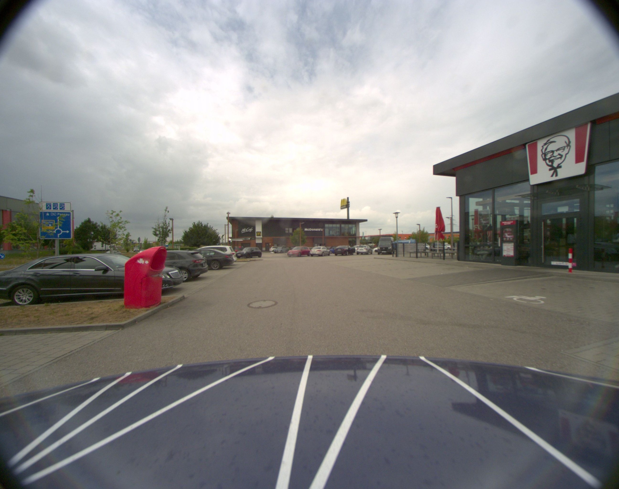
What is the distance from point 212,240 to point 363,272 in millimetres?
46523

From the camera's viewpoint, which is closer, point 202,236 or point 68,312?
point 68,312

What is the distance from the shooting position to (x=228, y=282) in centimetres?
997

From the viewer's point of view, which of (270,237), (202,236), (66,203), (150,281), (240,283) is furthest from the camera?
(270,237)

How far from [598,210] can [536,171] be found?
3.44m

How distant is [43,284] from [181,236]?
38024 millimetres

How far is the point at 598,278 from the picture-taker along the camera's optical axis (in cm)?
735

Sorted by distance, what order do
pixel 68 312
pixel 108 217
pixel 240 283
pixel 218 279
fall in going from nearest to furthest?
pixel 68 312
pixel 240 283
pixel 218 279
pixel 108 217

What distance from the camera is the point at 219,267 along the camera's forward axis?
47.8 ft

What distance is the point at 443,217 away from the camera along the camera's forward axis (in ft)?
58.3

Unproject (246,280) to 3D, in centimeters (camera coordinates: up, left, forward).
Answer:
(-161, 307, 1032)

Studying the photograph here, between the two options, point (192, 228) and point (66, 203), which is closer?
point (66, 203)

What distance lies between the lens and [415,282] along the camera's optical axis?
8379 mm

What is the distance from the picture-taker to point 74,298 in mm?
6349

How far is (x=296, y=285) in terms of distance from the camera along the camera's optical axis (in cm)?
869

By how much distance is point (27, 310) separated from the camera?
5960 millimetres

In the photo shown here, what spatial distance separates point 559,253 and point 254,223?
5769 centimetres

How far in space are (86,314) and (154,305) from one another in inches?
63.9

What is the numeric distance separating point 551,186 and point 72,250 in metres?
63.2

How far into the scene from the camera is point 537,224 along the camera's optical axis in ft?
32.3

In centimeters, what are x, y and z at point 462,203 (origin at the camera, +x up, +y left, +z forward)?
(268, -927, 1330)

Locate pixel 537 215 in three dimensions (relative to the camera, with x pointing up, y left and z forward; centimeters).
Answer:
(145, -1031, 989)

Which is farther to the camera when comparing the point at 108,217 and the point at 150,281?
the point at 108,217
